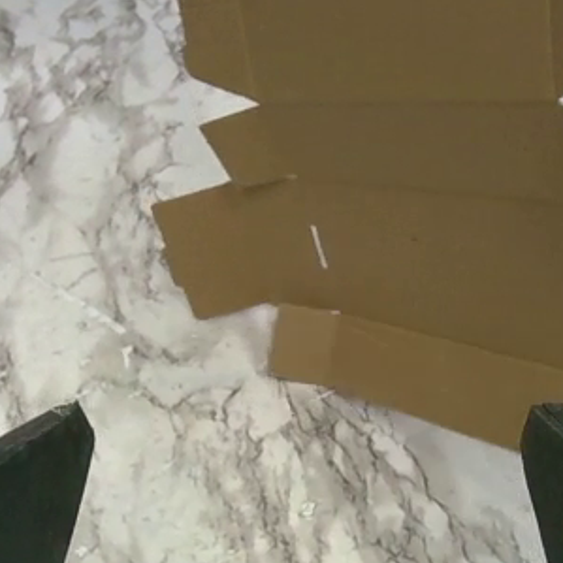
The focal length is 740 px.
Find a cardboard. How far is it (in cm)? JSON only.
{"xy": [471, 390], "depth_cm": 38.8}
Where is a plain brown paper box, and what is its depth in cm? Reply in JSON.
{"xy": [407, 23], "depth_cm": 30.0}
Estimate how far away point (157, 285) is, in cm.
51.3
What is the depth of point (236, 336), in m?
0.488
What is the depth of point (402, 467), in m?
0.434
